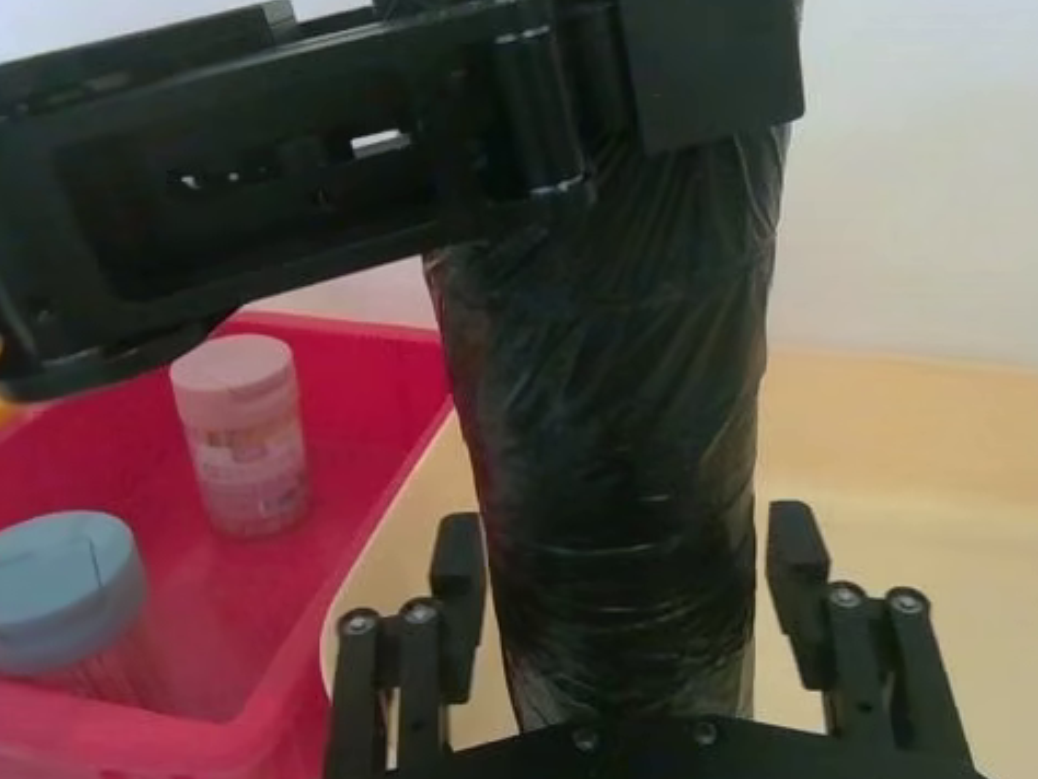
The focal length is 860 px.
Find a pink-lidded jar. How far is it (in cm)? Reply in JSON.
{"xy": [235, 388], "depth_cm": 35.1}
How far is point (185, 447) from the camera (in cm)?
43.9
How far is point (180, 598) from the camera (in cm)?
35.5
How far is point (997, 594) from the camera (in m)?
0.372
